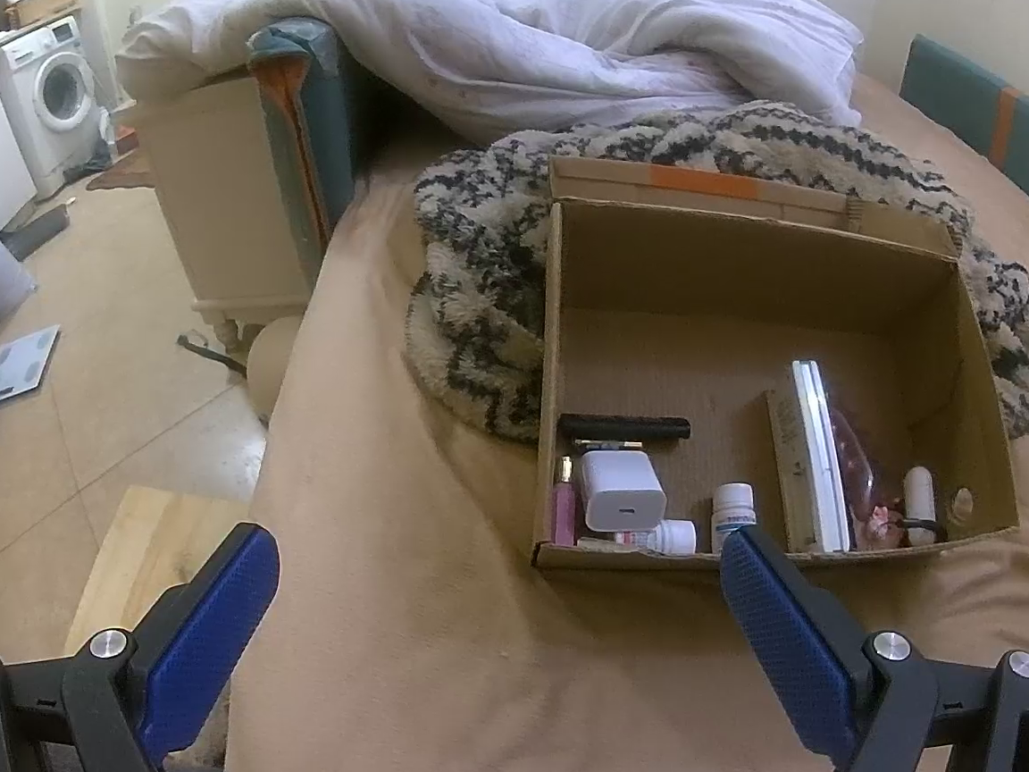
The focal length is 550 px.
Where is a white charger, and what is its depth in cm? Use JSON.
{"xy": [622, 492], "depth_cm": 27.5}
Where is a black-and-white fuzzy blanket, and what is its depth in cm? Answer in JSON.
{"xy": [483, 202], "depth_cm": 42.9}
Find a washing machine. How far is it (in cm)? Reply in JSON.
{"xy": [56, 117], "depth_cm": 184.4}
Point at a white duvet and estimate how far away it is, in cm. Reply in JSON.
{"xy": [497, 37], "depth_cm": 51.7}
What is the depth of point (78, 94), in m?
1.899
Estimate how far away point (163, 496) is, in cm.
69.0
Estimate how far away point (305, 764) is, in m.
0.210
